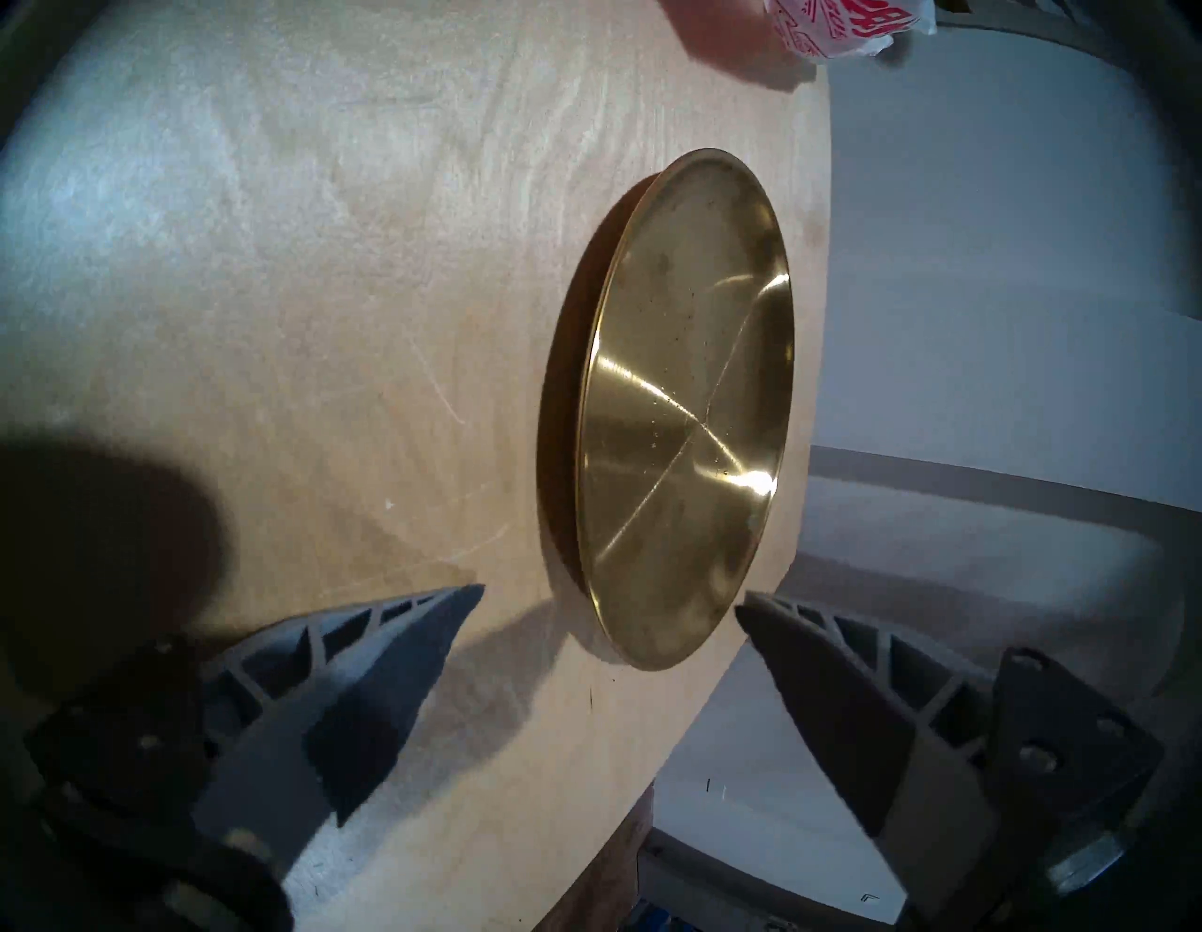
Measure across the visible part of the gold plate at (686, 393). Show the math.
Physical span ≈ 20.9 cm
Opposite edges: (647, 669), (721, 151)
Apparent span = √((721 - 647)² + (669 - 151)²) = 523 px
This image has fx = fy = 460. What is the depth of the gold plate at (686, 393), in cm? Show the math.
Distance = focal length · physical span / apparent span = 460 · 20.9 / 523 = 18.4 cm
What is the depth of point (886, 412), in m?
1.219
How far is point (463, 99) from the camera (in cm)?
8.7
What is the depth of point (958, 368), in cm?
108.3
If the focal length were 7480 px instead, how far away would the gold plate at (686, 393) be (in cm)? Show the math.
Distance = focal length · physical span / apparent span = 7480 · 20.9 / 523 = 298.9 cm
